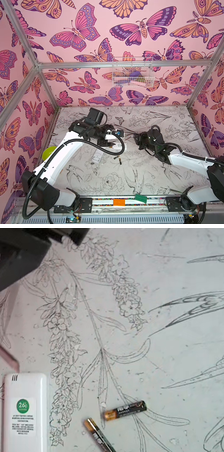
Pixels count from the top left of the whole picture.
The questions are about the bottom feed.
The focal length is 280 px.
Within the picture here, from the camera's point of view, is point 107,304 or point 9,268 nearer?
point 9,268

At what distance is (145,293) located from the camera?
13.71 inches

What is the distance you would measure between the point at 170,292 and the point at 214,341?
6.4 centimetres

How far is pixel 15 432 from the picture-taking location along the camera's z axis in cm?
30.5

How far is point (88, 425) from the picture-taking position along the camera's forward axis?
1.026 feet

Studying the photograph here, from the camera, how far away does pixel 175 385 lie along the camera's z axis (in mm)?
326

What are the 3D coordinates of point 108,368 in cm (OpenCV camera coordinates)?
(-0.6, 3.0, 33.3)

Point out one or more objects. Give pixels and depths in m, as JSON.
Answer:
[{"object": "white remote control", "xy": [24, 420], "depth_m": 0.307}]

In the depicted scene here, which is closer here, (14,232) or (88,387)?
(14,232)

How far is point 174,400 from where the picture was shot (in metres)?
0.32

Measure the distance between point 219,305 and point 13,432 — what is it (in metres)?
0.25

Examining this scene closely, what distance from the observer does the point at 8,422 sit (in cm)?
30.8

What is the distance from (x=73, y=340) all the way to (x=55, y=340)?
0.071ft

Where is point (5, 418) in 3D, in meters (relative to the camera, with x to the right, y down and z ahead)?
(-0.123, 0.087, 0.312)

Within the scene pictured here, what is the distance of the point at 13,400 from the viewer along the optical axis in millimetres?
313

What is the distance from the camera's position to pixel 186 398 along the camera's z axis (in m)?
0.32

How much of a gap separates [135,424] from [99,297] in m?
0.14

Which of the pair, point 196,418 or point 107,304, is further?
point 107,304
